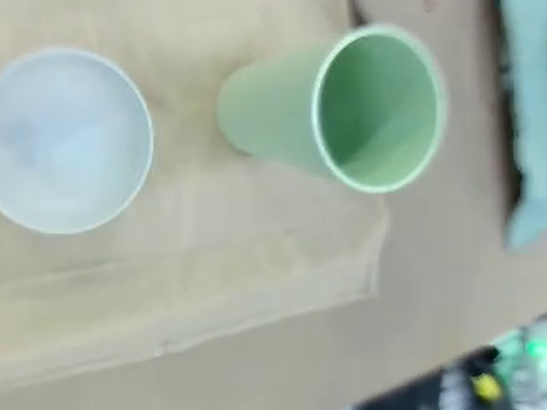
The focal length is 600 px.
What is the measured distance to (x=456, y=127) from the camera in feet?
2.024

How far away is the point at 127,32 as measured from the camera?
16.10 inches

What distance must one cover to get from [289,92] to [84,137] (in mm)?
155

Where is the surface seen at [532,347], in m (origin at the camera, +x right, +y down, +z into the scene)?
(0.424, 0.222, 0.902)

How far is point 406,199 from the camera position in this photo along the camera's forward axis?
600 millimetres

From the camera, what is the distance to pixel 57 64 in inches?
14.92

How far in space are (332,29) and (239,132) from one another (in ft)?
0.489

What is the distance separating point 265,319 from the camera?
53.2cm

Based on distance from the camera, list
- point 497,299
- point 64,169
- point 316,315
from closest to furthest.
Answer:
point 64,169 < point 316,315 < point 497,299

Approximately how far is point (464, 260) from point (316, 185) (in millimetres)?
249

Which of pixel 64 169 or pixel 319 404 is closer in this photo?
pixel 64 169

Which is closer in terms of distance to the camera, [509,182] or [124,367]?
[124,367]

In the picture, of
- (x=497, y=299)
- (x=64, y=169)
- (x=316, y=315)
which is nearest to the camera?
(x=64, y=169)

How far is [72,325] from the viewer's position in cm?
42.3

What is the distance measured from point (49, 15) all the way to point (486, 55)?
45.4 centimetres

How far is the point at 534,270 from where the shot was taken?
74.6cm

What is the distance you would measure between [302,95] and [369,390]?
0.419 meters

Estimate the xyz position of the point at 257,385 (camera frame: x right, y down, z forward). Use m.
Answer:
(-0.012, 0.167, 0.543)

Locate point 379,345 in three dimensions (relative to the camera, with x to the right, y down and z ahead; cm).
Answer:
(11.4, 14.7, 62.3)

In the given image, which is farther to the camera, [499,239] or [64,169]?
[499,239]

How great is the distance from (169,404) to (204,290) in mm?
108

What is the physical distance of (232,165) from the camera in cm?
47.1

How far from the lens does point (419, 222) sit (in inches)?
24.30
